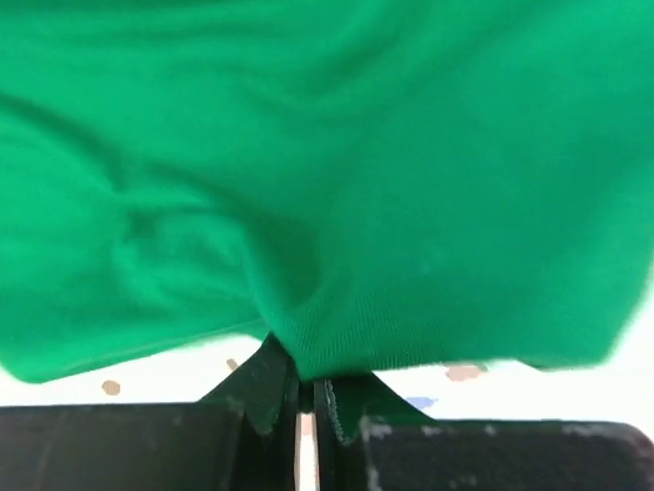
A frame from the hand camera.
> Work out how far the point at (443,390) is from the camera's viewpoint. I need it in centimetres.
23.9cm
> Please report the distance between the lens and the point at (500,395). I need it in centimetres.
23.5cm
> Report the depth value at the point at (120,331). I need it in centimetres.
22.8cm
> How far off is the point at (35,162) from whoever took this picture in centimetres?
23.0cm
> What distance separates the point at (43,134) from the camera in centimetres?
22.5cm
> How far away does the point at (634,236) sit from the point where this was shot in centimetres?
19.2cm
